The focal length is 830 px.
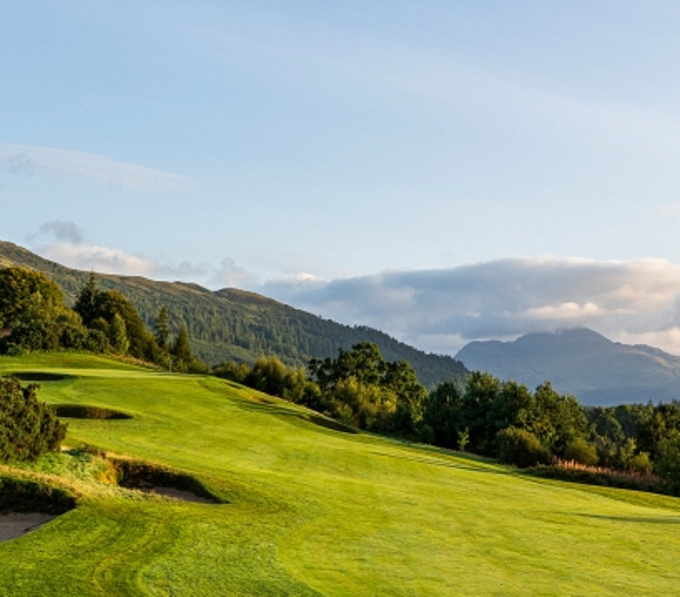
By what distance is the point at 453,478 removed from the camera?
3511 cm

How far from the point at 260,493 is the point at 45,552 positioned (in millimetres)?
9494

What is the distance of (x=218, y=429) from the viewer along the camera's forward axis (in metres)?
40.9

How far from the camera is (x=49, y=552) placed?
15019 millimetres

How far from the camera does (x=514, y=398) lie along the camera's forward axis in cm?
7211

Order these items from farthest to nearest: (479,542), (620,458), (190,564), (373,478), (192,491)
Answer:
1. (620,458)
2. (373,478)
3. (192,491)
4. (479,542)
5. (190,564)

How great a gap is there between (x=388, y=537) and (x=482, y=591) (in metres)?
5.05

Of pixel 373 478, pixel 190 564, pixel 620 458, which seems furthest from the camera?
pixel 620 458

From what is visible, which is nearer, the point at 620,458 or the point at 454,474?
the point at 454,474

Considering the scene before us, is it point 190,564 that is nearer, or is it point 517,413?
point 190,564

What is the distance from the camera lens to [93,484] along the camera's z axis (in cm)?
2257

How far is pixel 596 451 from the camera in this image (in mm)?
64357

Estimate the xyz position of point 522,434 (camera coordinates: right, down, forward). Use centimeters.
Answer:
(1412, 1056, 6294)

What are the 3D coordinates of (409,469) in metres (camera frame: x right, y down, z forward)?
(3.09, 7.56, 36.06)

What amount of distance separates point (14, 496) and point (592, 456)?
50.4 metres

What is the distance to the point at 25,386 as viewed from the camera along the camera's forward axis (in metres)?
26.3

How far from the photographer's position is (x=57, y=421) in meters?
25.9

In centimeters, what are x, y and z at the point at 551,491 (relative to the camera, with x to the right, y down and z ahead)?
(919, 841, 3540)

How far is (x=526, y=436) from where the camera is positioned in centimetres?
6281

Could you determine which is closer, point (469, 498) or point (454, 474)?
point (469, 498)

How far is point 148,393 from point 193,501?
89.8 ft

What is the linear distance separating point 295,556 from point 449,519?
7.79m

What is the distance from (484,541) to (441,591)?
5812 millimetres
